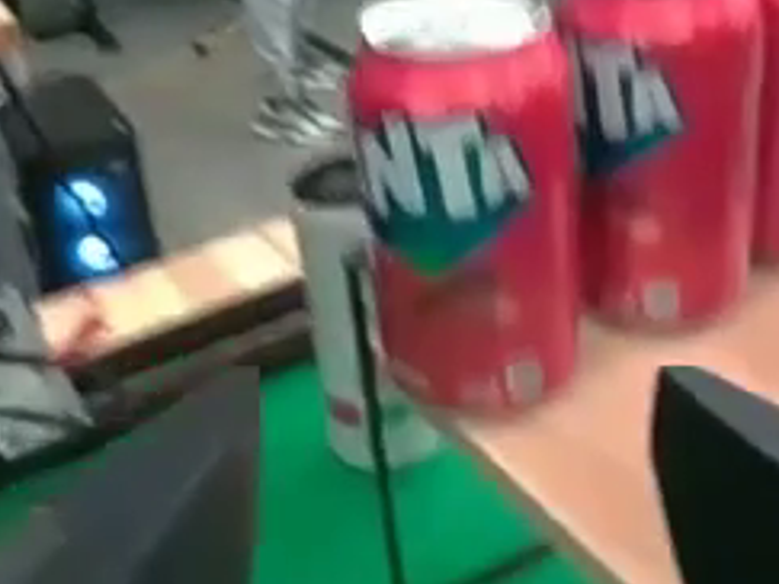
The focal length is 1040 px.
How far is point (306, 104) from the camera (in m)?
3.189
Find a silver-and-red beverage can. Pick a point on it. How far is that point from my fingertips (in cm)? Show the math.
Where the fingertips would meet: at (484, 421), depth ≈ 10.9 cm
Silver-and-red beverage can: at (463, 78), depth ≈ 27.5 cm
Ahead = object depth − fingertip depth = 27.5 − 10.9 = 16.6 cm
Right of the fingertips ≈ 1.1 cm
Down from the fingertips ≈ -6.2 cm
Distance = √(ahead² + right² + down²) = √(16.6² + 1.1² + (-6.2)²) = 17.8 cm
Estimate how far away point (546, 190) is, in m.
0.292
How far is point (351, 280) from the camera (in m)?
0.448
